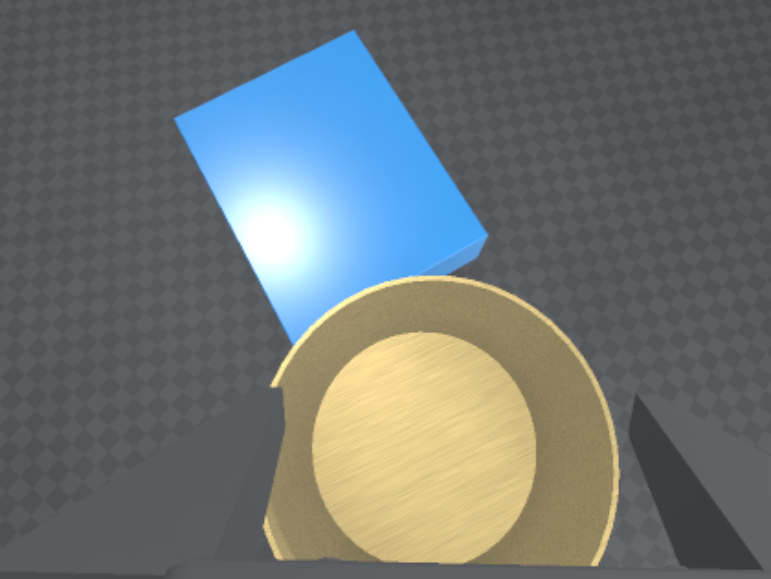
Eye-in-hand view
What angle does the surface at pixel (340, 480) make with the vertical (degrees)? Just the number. 90
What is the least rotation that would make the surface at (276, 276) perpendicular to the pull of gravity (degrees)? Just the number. 0
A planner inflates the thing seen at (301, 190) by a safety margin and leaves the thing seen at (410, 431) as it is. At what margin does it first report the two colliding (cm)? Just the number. 0.9
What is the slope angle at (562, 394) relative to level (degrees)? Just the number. 86
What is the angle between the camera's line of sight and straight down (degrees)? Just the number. 12
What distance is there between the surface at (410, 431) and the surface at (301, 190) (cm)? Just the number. 16.1
